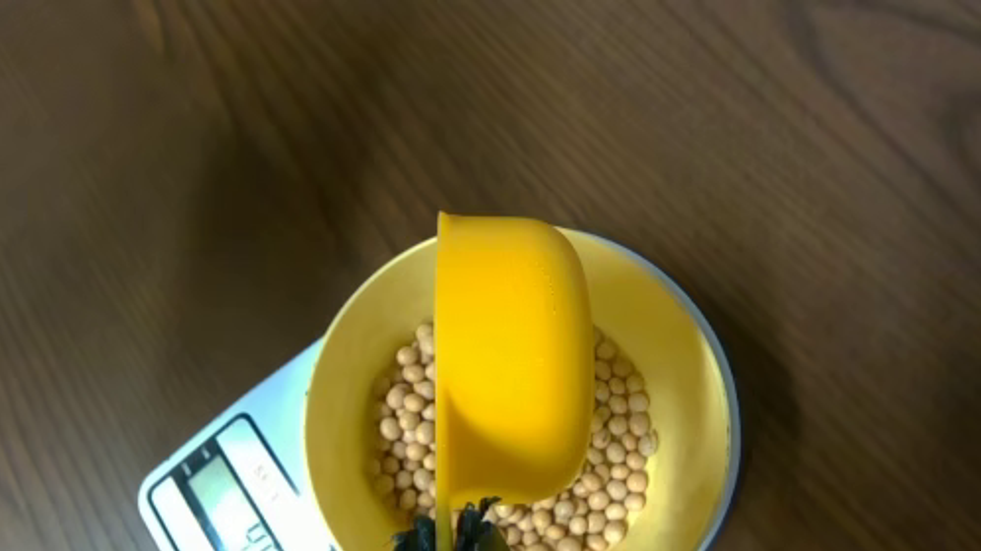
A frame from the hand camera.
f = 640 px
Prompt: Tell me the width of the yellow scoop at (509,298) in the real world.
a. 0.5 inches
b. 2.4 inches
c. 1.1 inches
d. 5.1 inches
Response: c

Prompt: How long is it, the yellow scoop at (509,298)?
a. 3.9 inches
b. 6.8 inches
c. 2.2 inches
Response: c

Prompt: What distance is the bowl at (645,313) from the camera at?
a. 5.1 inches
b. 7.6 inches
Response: b

